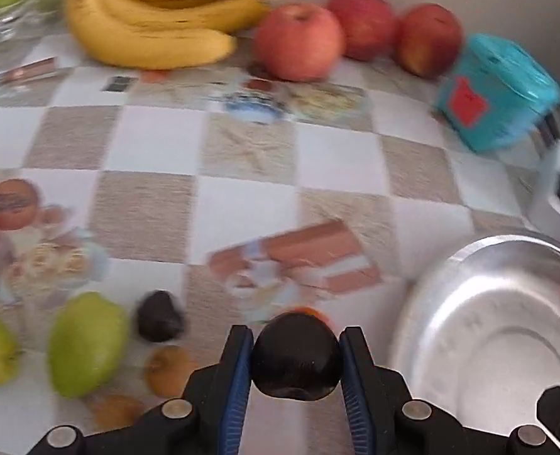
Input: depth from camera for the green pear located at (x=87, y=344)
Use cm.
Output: ~15.1 centimetres
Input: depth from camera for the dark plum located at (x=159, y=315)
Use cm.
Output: ~18.0 centimetres
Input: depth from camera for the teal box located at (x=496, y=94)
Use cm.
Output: ~25.9 centimetres
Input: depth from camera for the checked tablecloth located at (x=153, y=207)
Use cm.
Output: ~22.7 centimetres
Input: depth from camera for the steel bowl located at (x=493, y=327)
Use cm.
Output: ~22.2 centimetres
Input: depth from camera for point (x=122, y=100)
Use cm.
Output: ~26.8 centimetres
